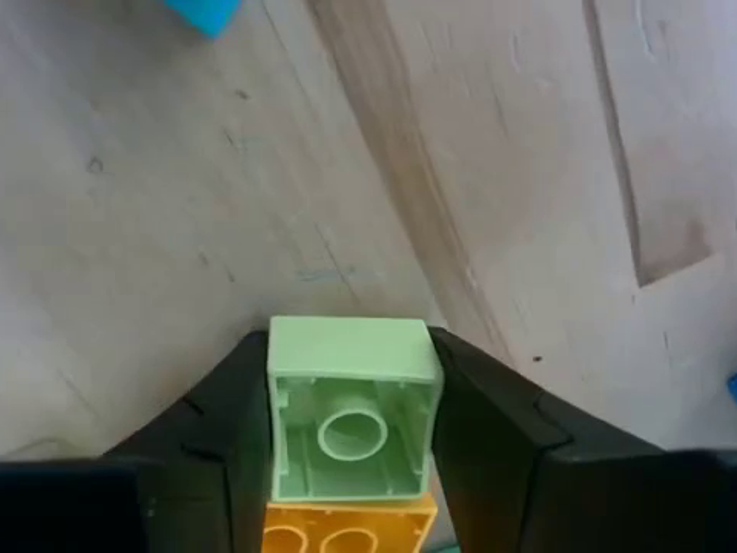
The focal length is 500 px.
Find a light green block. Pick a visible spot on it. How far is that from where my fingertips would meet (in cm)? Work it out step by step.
Where the fingertips would meet: at (357, 360), depth ≈ 10.9 cm
Light green block: at (353, 367), depth ≈ 8.6 cm
Forward = object depth − fingertip depth = 8.6 − 10.9 = -2.3 cm
Right of the fingertips ≈ -0.3 cm
Down from the fingertips ≈ -0.3 cm
Straight-line distance = √(forward² + right² + down²) = √((-2.3)² + (-0.3)² + (-0.3)²) = 2.3 cm
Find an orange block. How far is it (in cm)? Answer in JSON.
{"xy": [378, 527], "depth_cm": 10.6}
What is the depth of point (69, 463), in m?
0.035
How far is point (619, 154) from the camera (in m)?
0.100
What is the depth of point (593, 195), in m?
0.103
